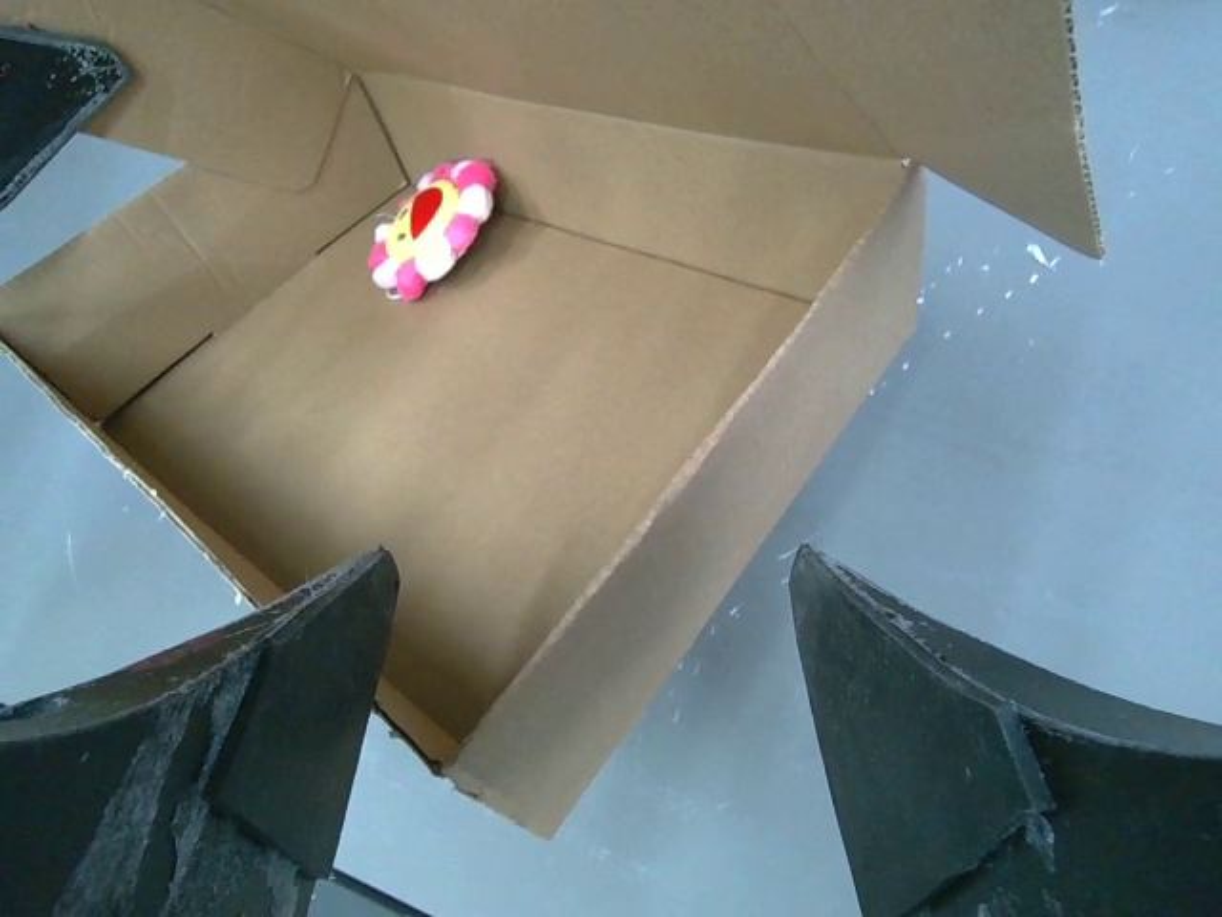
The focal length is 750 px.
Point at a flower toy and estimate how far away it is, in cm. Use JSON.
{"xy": [430, 234], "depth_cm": 30.0}
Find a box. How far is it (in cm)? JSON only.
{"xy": [575, 434], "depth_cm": 25.6}
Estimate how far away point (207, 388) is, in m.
0.32
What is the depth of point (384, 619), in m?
0.14
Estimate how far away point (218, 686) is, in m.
0.08
